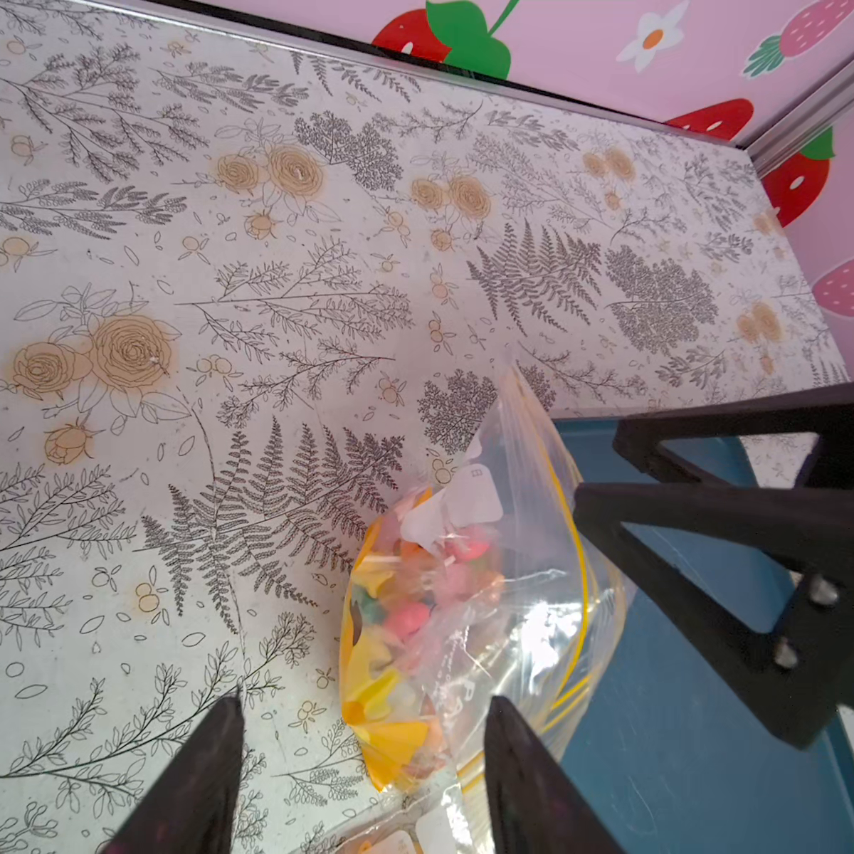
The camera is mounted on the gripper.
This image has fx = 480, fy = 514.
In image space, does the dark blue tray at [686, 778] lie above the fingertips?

no

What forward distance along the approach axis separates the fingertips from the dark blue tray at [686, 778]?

11.3 centimetres

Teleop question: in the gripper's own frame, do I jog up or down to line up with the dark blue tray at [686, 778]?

down

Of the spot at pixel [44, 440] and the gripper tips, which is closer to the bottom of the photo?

the gripper tips

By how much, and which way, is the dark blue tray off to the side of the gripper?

19.8 centimetres right

